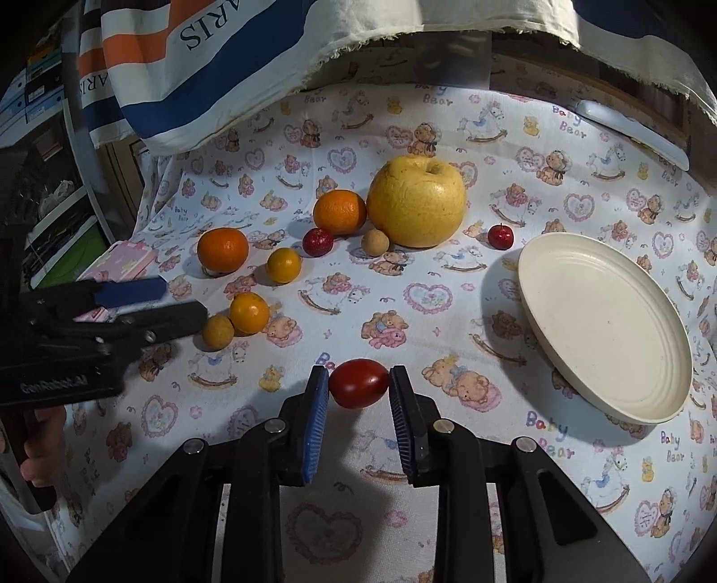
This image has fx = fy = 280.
(1) Which wording, closer to or farther from, turns 'the small yellow-orange fruit at pixel (283, 265) is ___ the lens than the red cherry tomato at pixel (359, 382)' into a correct statement?
Solution: farther from
(2) If a horizontal line sweeps down the photo from its top edge, which would it touch first, the red cherry tomato at pixel (359, 382) or the small yellow-orange fruit at pixel (283, 265)?
Solution: the small yellow-orange fruit
